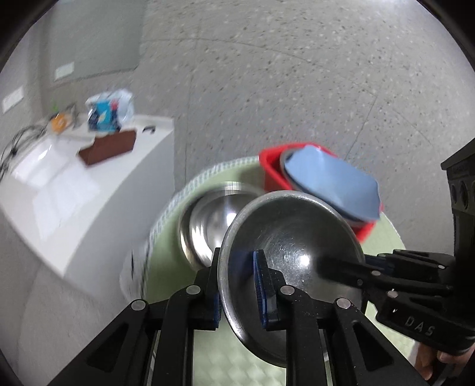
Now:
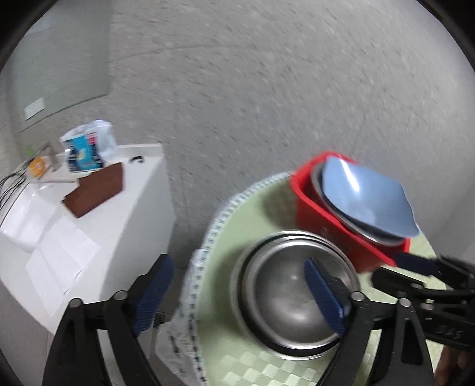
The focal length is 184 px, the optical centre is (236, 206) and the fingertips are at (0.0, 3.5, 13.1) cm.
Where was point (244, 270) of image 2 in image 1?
[191, 211]
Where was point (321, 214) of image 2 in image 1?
[280, 184]
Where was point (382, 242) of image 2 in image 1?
[341, 218]
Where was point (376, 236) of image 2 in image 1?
[336, 212]
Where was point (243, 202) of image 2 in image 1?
[223, 170]
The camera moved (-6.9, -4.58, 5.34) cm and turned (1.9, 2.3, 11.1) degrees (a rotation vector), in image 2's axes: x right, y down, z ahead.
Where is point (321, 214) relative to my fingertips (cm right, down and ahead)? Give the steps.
Match in image 1: (280, 184)
Lens distortion: too large to triangulate
Estimated depth ≈ 27.7 cm
Right of the camera ≈ 13.7 cm
Down from the camera ≈ 1.3 cm
Offset = (right, down, depth) − fingertips = (13.7, 1.3, 27.7) − (0.0, 3.5, 13.1) = (13.7, -2.2, 14.6) cm
Would closing now pinch that exact spot? no
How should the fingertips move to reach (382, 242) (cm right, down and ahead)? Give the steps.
Match in image 1: (341, 218)
Lens distortion: too large to triangulate
Estimated depth ≈ 23.1 cm
Right of the camera ≈ 24.3 cm
Down from the camera ≈ 5.9 cm
Offset = (right, down, depth) − fingertips = (24.3, 5.9, 23.1) − (0.0, 3.5, 13.1) = (24.3, 2.4, 10.0) cm
Would closing now pinch that exact spot? no
